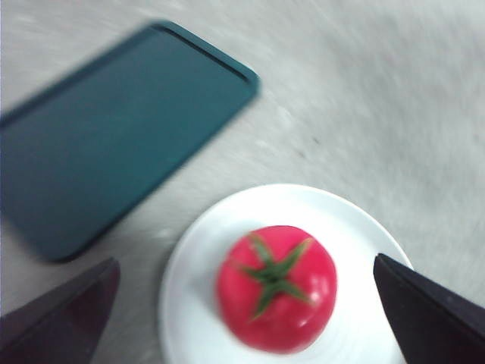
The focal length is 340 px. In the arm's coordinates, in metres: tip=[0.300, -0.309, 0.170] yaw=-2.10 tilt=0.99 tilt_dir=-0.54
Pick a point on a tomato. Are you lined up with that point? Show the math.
Tomato: pixel (276, 283)
Going straight down, the gripper lands at: (249, 331)
Offset right in the image ≈ 0.016 m
Offset up in the image ≈ 0.023 m
Image right, in the arm's axes = (cos(yaw), sin(yaw)) = (cos(-2.10), sin(-2.10)) = (-0.505, -0.863)
Image up, in the arm's axes = (-sin(yaw), cos(yaw)) = (0.863, -0.505)
Move = offset right · image right + offset up · image up = 0.016 · (-0.505, -0.863) + 0.023 · (0.863, -0.505) = (0.012, -0.025) m
Target = tip + move = (0.300, -0.309) + (0.012, -0.025) = (0.312, -0.334) m
Length of the move = √(0.012² + (-0.025)²) = 0.028 m
Lined up (within 0.02 m)? 0.028 ≥ 0.02, so no
